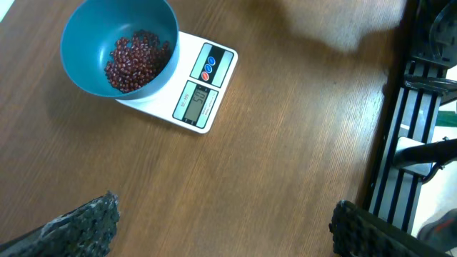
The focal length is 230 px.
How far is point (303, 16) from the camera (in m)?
0.418
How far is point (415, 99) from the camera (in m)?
0.358
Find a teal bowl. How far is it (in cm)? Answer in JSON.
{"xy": [105, 20], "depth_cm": 36.1}
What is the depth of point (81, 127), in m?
0.402
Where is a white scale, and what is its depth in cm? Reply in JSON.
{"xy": [184, 103], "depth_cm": 37.5}
